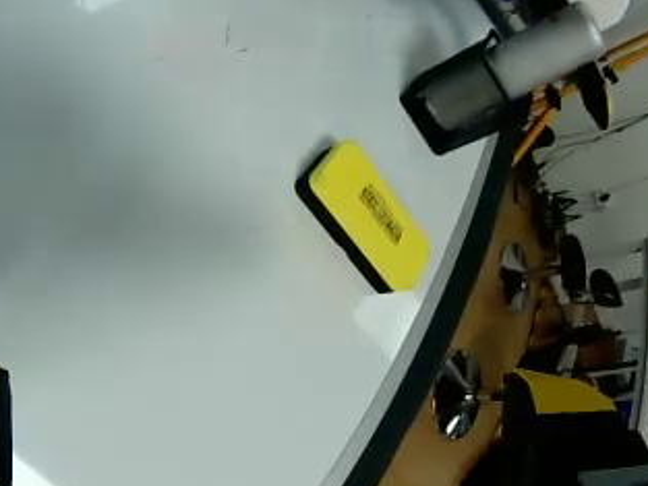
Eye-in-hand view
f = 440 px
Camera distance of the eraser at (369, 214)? Roughly 29.5 centimeters.
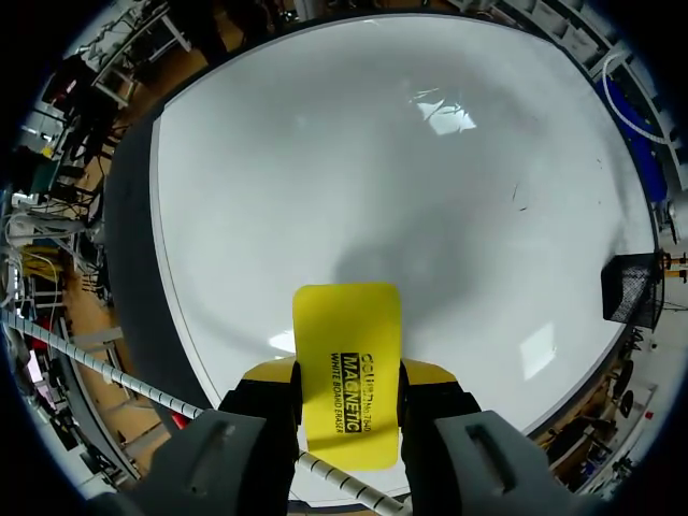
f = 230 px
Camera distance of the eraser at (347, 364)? Roughly 8.8 centimeters.
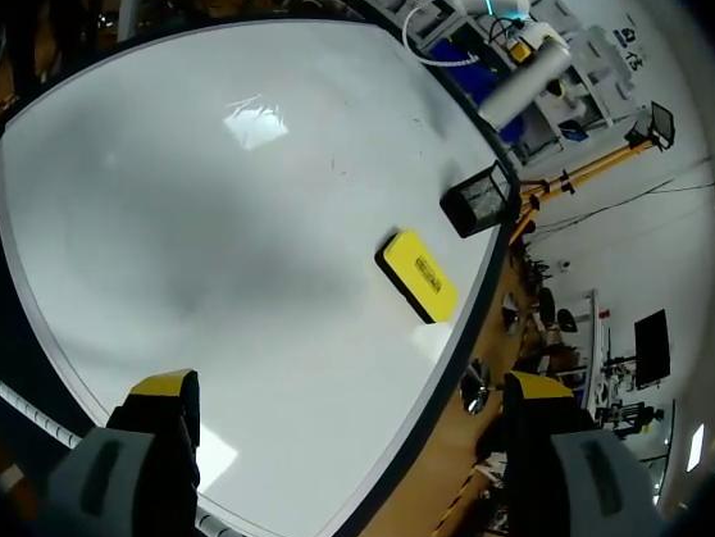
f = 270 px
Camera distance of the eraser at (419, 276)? Roughly 28.8 centimeters.
